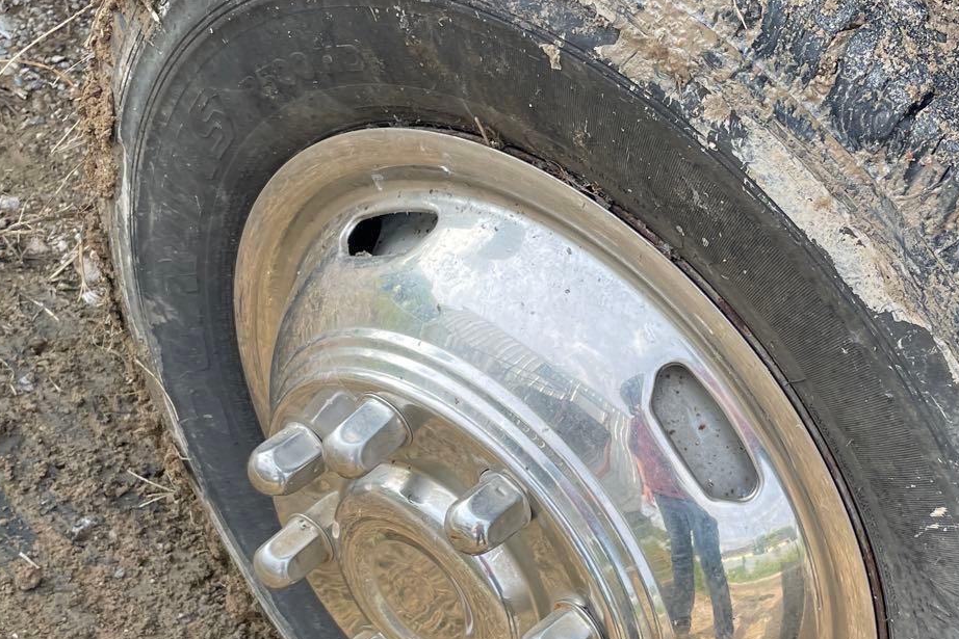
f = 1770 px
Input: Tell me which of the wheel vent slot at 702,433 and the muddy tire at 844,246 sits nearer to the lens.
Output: The muddy tire is closer.
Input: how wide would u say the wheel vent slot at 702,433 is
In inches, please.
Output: Roughly 1.5 in.
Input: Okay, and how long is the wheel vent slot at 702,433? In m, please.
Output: It measures roughly 0.089 m.
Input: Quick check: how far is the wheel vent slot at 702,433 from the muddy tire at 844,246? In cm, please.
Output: 19.5 cm or so.
